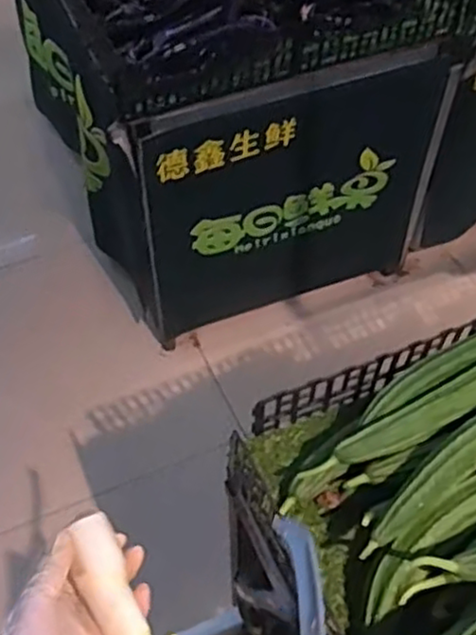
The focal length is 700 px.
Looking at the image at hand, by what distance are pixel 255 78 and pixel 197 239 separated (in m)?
0.398

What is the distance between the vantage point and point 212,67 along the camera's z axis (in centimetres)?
120.4

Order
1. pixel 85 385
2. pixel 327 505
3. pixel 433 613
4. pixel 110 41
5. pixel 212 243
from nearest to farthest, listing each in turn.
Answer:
pixel 433 613 → pixel 327 505 → pixel 110 41 → pixel 212 243 → pixel 85 385

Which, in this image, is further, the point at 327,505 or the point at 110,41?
the point at 110,41

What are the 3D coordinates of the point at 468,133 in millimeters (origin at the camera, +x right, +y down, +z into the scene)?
(505, -404, 1573)

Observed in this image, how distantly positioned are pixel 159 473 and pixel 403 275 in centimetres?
82.6

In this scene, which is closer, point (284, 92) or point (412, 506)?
point (412, 506)

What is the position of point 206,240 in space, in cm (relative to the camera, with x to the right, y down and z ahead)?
(-6.9, -16.9, 154.3)

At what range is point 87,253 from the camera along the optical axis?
1.913 meters

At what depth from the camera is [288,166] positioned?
1462 millimetres

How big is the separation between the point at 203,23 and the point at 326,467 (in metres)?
0.806

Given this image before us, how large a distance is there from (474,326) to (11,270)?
144.3 cm

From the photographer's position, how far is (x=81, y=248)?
1923 mm

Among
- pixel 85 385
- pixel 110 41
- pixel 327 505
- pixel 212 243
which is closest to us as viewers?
pixel 327 505

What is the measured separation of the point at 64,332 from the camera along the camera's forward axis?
5.935ft

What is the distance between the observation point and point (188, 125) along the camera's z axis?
1.275 m

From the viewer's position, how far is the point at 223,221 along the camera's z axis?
1524 millimetres

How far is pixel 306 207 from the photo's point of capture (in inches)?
62.10

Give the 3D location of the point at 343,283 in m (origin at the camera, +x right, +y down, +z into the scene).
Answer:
(0.278, -0.091, 1.881)

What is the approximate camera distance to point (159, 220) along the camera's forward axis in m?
1.424

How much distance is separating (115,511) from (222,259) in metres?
0.620

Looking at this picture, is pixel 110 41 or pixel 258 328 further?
pixel 258 328

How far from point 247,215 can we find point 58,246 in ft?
2.217
